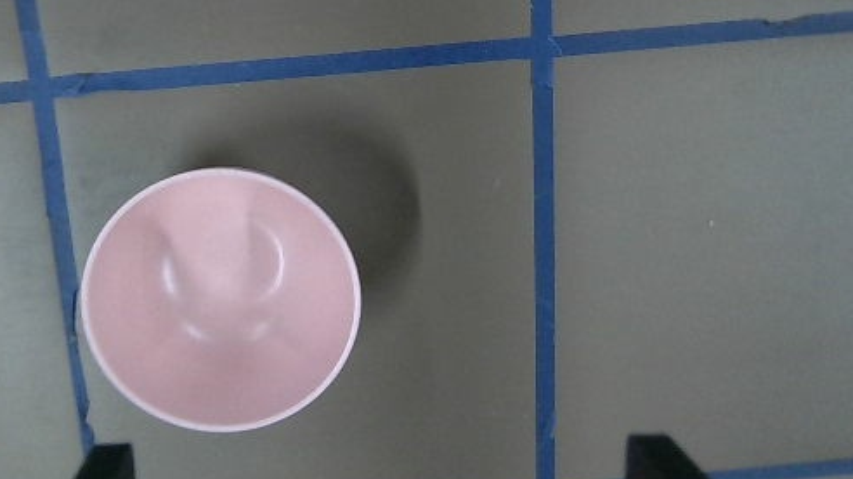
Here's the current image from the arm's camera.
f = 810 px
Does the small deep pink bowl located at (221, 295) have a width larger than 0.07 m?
Yep.
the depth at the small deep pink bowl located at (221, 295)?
395 mm.
